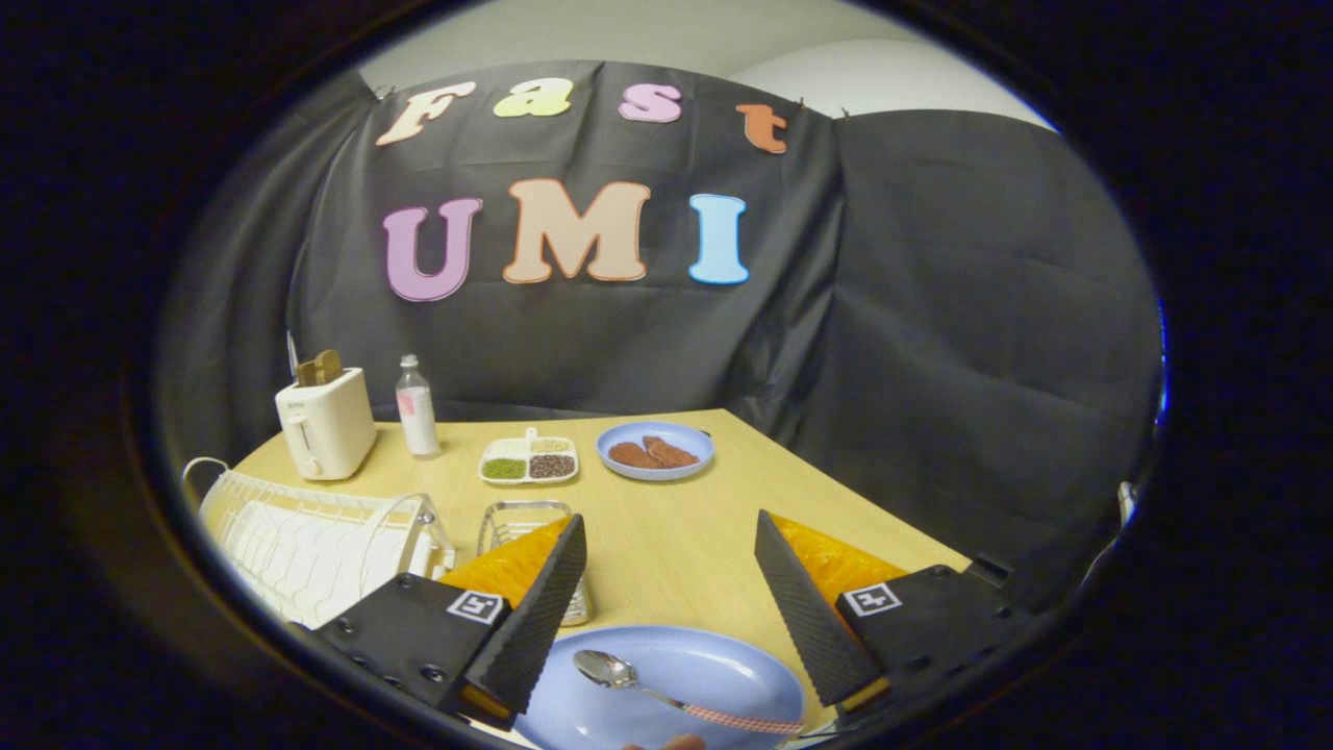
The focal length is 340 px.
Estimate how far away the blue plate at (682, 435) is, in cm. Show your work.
Real size ≈ 20.8 cm
Edges: (598, 451), (713, 451)
Size in the image = 713 - 598 = 115 px
Distance from the camera = focal length * real size / size in the image = 340 * 20.8 / 115 = 61.5 cm
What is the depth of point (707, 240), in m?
0.905
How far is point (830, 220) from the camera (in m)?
0.983
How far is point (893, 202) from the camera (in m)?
0.777
